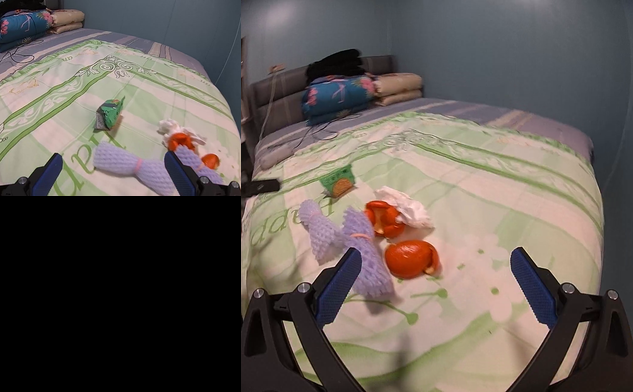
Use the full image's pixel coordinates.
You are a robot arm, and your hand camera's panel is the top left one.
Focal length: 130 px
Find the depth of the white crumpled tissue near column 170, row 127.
10 inches.

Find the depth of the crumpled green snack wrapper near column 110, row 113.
10 inches.

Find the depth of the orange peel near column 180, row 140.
9 inches.

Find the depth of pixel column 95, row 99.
14 inches.

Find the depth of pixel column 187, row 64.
38 inches.

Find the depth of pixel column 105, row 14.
62 inches.

